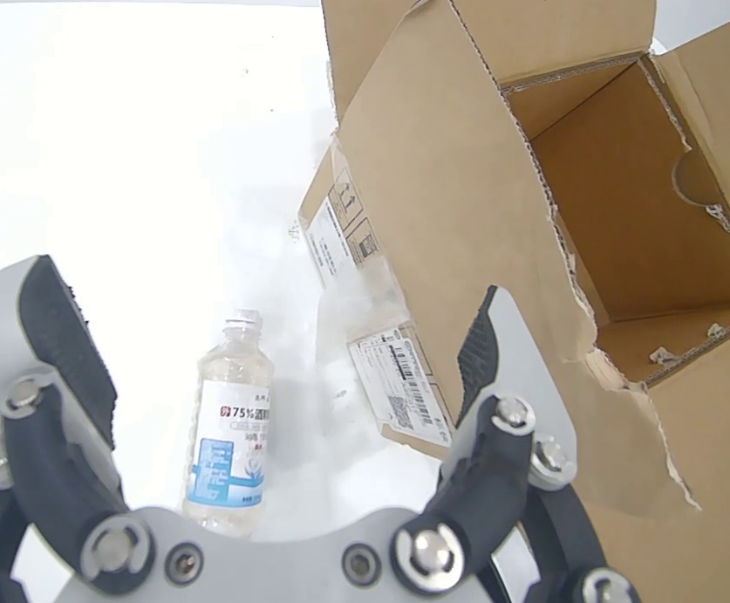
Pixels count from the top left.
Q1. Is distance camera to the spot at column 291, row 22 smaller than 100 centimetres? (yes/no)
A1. yes

